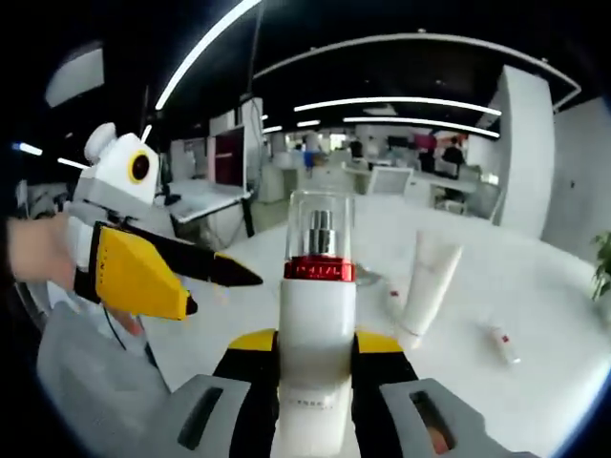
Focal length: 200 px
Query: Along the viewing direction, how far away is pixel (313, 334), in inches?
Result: 3.4 in
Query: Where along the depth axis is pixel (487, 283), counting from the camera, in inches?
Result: 14.4 in
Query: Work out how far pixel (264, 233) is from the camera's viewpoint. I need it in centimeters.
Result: 68.7 cm
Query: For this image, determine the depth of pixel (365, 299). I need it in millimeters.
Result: 373 mm
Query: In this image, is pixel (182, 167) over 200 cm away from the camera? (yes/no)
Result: yes
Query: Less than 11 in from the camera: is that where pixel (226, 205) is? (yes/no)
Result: no
